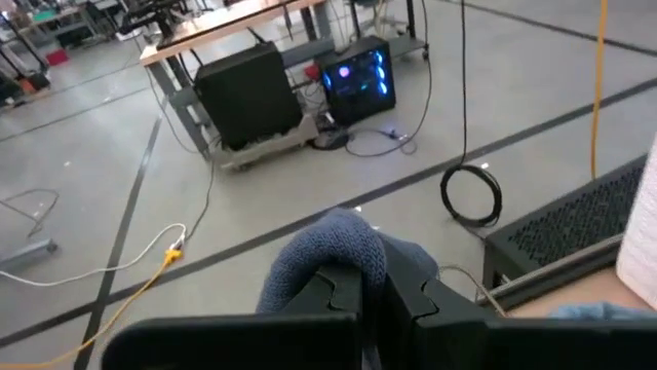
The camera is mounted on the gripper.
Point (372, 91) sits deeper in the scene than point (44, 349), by 0.82 m.
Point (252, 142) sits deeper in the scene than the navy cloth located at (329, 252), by 2.47 m.
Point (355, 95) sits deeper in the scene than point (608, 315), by 2.21 m.
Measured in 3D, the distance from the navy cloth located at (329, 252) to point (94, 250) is 2.69 m.
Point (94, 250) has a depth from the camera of 2.22 m.
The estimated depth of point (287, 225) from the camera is 1.96 m.
